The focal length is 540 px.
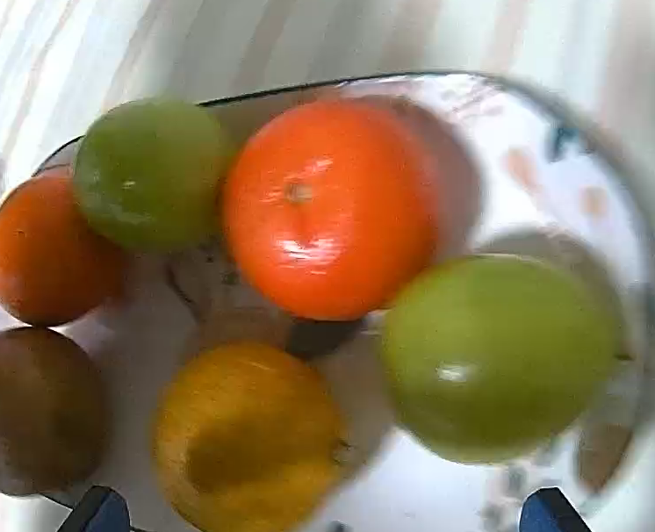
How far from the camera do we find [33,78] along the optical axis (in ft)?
0.909

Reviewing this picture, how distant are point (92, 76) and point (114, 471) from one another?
0.643ft

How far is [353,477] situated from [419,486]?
2.2 centimetres

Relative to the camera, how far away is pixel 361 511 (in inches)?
6.24

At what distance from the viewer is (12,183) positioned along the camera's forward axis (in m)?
0.264

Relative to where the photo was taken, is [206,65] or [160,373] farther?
[206,65]

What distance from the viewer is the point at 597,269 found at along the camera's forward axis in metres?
0.145

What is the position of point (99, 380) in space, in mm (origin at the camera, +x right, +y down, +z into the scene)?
(-89, 42, 195)

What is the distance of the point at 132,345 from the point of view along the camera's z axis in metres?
0.201

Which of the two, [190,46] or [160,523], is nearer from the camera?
[160,523]

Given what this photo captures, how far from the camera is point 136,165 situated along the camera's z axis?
14.6 centimetres

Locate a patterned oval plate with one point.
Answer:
[634, 206]

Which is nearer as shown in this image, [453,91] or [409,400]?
[409,400]

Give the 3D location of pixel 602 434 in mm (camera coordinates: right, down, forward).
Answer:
(80, 46, 137)

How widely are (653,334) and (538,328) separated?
5.2cm

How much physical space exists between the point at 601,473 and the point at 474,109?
113mm

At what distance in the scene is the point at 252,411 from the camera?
0.142 meters

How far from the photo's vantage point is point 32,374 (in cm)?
16.8
